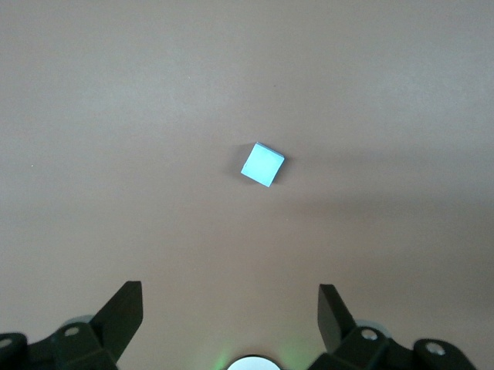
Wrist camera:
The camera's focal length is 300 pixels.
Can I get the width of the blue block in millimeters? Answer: 57
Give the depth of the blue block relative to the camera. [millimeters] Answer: 553
